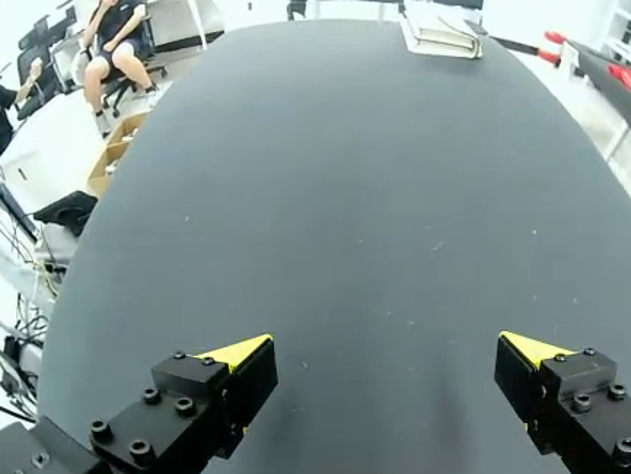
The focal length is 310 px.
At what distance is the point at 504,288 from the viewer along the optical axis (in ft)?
0.682

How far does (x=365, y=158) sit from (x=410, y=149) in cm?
5.2

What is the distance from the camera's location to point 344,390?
0.181 m

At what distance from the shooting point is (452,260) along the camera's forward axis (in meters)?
0.228

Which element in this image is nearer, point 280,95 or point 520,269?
point 520,269

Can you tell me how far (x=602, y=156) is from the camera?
29.7cm

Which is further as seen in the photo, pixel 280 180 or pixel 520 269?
pixel 280 180

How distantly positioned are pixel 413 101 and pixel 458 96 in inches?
3.08

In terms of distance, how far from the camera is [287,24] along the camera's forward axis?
623mm

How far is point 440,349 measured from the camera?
0.619 ft

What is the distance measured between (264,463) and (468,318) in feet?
0.574

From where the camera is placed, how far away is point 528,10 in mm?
1994

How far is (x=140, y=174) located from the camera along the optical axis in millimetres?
322

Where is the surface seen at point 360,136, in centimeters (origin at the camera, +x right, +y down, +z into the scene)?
(4.7, -11.1, 32.6)

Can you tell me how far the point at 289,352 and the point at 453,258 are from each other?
0.146 m

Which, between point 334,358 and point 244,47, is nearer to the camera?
point 334,358

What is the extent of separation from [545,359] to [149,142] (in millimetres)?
446

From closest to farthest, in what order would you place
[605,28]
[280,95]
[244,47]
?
1. [280,95]
2. [244,47]
3. [605,28]

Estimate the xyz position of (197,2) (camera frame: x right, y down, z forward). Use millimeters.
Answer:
(-1344, -2252, 2262)

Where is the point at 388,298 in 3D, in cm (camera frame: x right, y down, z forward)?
(5.2, 4.5, 21.6)

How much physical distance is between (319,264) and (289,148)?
0.146m

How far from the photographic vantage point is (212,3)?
2.290 m

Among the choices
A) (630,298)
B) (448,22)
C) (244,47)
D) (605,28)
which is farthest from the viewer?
(605,28)
